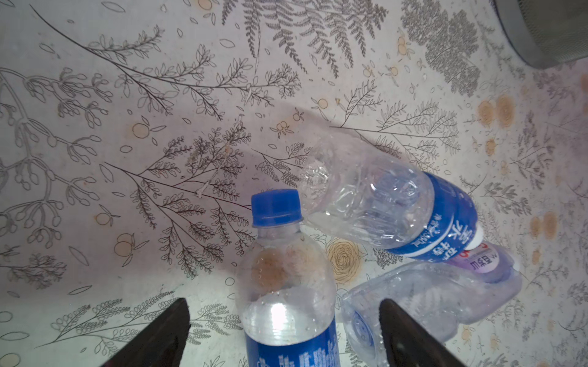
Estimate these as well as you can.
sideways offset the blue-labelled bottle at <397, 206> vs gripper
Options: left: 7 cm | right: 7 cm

right: 7 cm

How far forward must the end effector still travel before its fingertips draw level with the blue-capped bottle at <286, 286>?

1 cm.

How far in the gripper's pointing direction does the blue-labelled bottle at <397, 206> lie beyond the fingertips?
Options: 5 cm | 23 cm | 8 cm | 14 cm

5 cm

